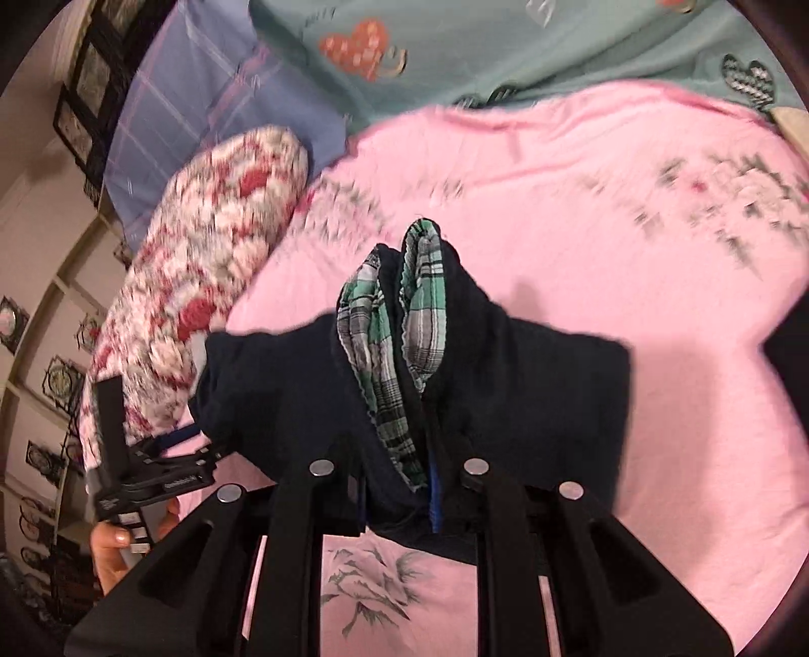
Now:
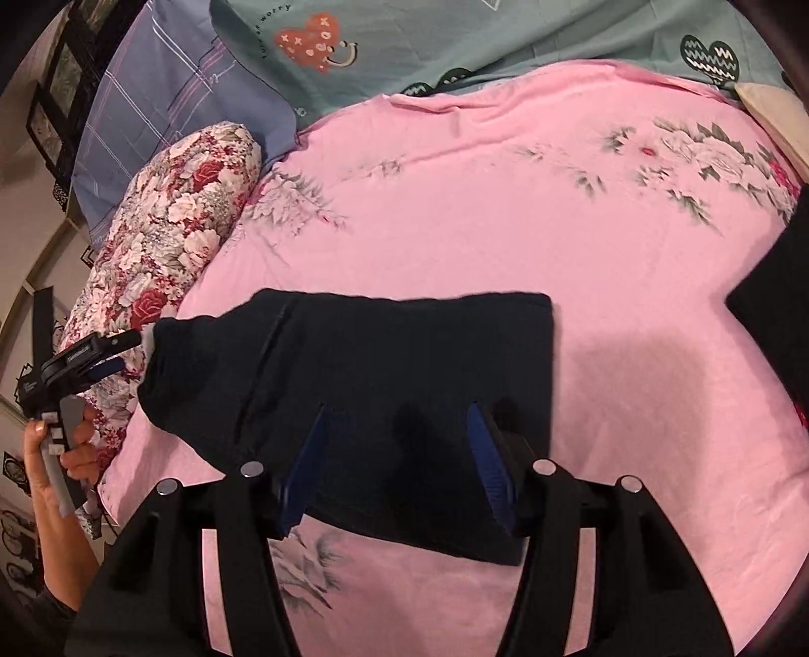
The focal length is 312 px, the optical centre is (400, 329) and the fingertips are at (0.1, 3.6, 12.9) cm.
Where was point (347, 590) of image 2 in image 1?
[427, 604]
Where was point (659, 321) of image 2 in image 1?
[703, 365]
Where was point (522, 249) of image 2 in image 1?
[587, 288]
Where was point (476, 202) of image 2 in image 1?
[543, 234]
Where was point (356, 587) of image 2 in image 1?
[436, 601]
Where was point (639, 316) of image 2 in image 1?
[685, 359]
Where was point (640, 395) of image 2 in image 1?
[683, 434]
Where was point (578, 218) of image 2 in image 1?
[636, 257]
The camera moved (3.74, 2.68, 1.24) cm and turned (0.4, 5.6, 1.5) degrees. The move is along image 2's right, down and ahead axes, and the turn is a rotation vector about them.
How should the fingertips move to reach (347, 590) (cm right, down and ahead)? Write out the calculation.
Same point in image 1: (427, 604)
Lens distortion: too large to triangulate
Depth ≈ 12.9 cm
Right of the camera ≈ -3.0 cm
Down from the camera ≈ 14.9 cm
From the fingertips = (right, down, depth) − fingertips = (-3.0, 14.9, 12.9) − (0.1, 3.6, 12.9) = (-3.1, 11.3, 0.0) cm
Would the fingertips close on that exact spot? no
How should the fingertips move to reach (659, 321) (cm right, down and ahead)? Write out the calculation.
Same point in image 1: (703, 365)
Lens distortion: too large to triangulate
Depth ≈ 14.8 cm
Right of the camera ≈ 16.5 cm
Down from the camera ≈ -0.5 cm
From the fingertips = (right, down, depth) − fingertips = (16.5, -0.5, 14.8) − (0.1, 3.6, 12.9) = (16.4, -4.1, 1.9) cm
Would the fingertips close on that exact spot? no
